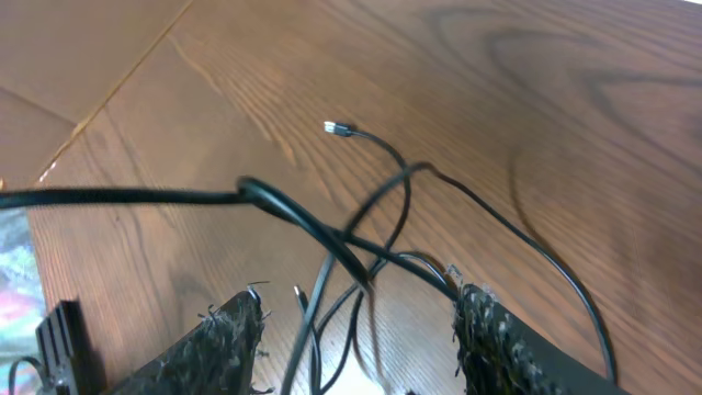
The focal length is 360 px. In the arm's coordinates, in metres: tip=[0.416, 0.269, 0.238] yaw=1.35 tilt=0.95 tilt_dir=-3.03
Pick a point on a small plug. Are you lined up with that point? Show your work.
Small plug: pixel (335, 127)
Going straight down, the gripper lands at: (468, 355)
Offset right in the image ≈ -0.120 m
Offset up in the image ≈ 0.253 m
Image right, in the arm's axes = (cos(yaw), sin(yaw)) = (cos(1.35), sin(1.35)) = (0.219, 0.976)
Image up, in the arm's axes = (-sin(yaw), cos(yaw)) = (-0.976, 0.219)
Move = offset right × image right + offset up × image up = -0.120 × (0.219, 0.976) + 0.253 × (-0.976, 0.219) = (-0.273, -0.062) m
Target = tip + move = (0.416, 0.269) + (-0.273, -0.062) = (0.143, 0.207) m
Distance to move = √((-0.273)² + (-0.062)²) = 0.280 m
Lined up (within 0.02 m)? 0.280 ≥ 0.02, so no
